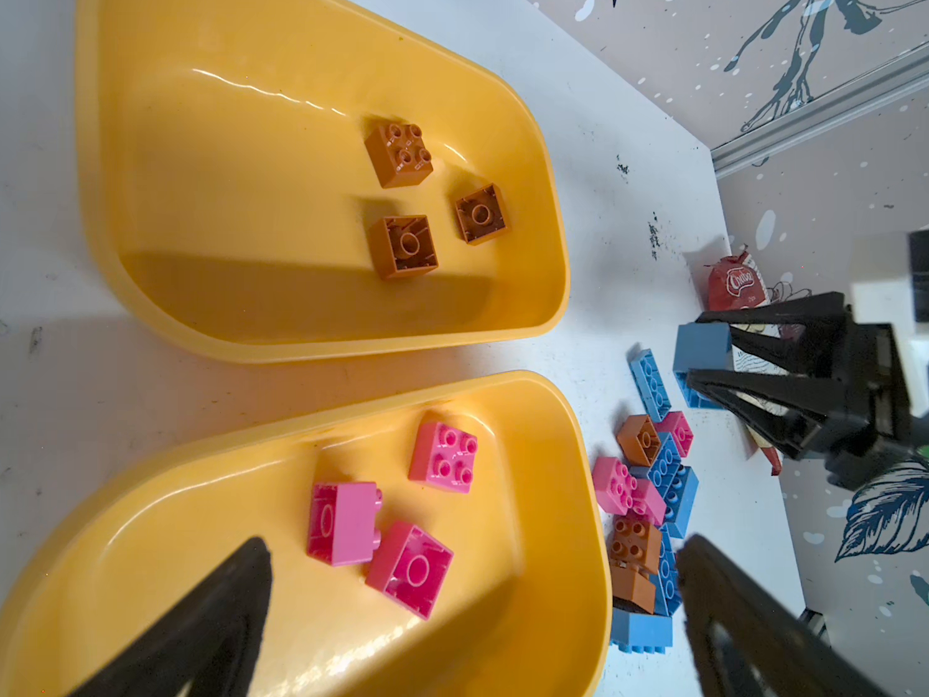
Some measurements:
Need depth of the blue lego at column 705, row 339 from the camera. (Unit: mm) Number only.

289

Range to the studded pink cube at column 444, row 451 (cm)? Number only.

24.2

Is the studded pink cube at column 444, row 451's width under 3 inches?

yep

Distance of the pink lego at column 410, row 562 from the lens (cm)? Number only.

21.0

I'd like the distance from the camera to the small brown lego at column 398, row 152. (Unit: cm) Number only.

26.3

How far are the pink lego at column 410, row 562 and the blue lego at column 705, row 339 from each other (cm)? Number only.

23.1

